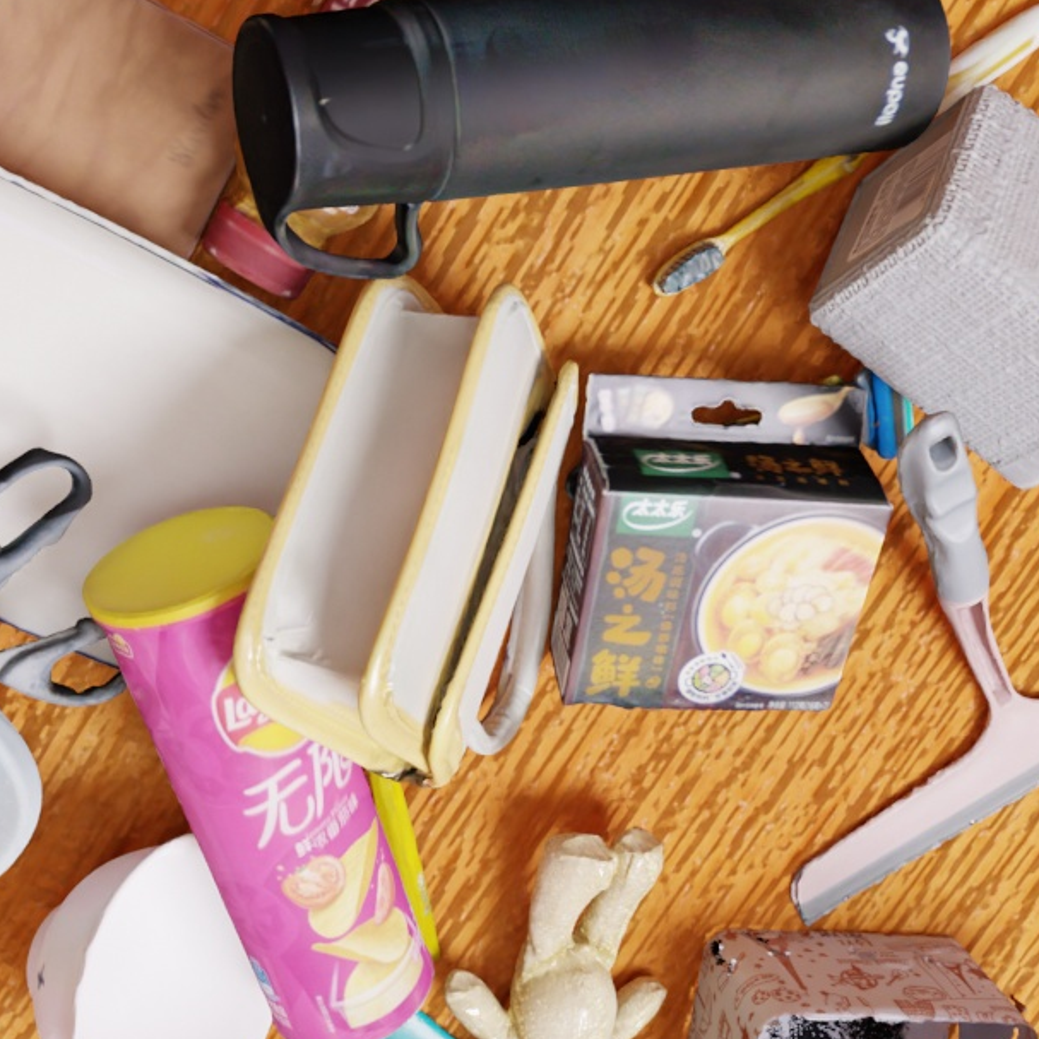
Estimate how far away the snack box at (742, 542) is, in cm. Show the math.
Edges: (566, 540), (884, 540)
Physical size across the line of sight ≈ 12.5 cm
Size in pixels = 884 − 566 = 318 px
Focal length ≈ 1570 px
Distance = focal length × physical size ÷ size in pixels = 1570 × 12.5 ÷ 318 = 61.7 cm
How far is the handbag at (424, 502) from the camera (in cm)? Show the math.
Edges: (508, 286), (350, 761)
Physical size across the line of sight ≈ 18.3 cm
Size in pixels = √((508 − 350)² + (761 − 286)²) = 501 px
Distance = focal length × physical size ÷ size in pixels = 1570 × 18.3 ÷ 501 = 57.3 cm
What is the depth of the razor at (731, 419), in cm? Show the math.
Edges: (586, 395), (915, 419)
Physical size across the line of sight ≈ 13.2 cm
Size in pixels = √((915 − 586)² + (419 − 395)²) = 330 px
Distance = focal length × physical size ÷ size in pixels = 1570 × 13.2 ÷ 330 = 62.8 cm
